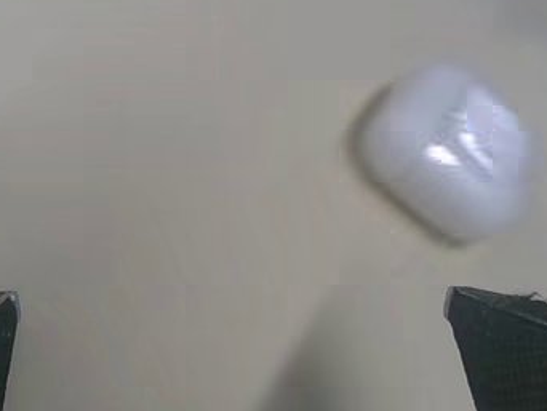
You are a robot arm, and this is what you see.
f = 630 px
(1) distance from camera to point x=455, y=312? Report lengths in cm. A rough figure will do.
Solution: Point x=455, y=312 sits about 10 cm away.
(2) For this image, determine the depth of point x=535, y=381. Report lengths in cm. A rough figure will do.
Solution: It's roughly 8 cm from the lens.
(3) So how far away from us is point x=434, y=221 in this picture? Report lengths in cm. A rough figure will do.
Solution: I'd say 19 cm.
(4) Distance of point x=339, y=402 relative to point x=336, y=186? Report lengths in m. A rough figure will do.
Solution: Just about 0.06 m.
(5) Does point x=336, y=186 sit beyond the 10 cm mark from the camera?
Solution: yes
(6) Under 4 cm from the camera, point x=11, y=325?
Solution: no
